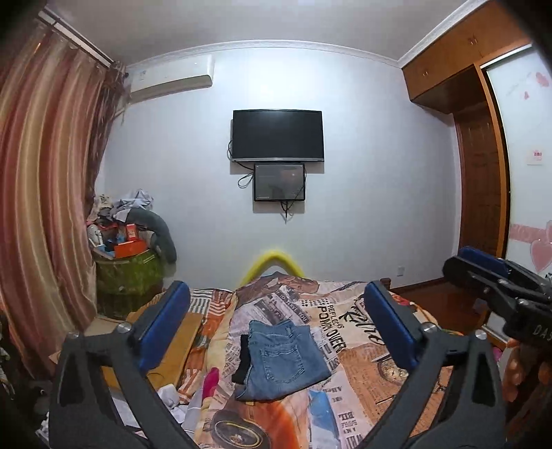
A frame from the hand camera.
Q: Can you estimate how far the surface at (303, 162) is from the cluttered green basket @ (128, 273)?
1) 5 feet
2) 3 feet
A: 1
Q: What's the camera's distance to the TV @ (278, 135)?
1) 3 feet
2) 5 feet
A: 2
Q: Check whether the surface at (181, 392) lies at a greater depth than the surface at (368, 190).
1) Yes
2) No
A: 2
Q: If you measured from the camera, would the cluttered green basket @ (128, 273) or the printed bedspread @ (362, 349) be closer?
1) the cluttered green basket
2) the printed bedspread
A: 2
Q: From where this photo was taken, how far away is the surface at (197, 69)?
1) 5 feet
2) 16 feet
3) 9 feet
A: 1
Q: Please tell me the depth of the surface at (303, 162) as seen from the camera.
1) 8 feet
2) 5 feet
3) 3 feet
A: 2
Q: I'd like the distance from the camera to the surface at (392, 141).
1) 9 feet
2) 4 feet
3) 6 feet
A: 3
